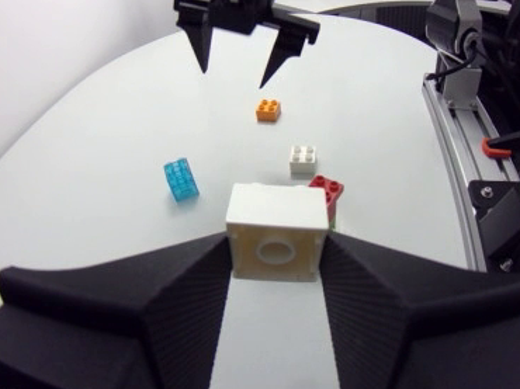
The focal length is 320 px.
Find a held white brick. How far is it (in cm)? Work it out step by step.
Position in the image: (277, 232)
Edges: (227, 230), (325, 235)
Size in the image = √((325 − 227)² + (235 − 230)²) = 98 px
True size ≈ 3.0 cm
Distance = focal length × true size / size in the image = 320 × 3.0 / 98 = 9.8 cm
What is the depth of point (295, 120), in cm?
49.8
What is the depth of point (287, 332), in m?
0.25
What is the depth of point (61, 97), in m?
0.75
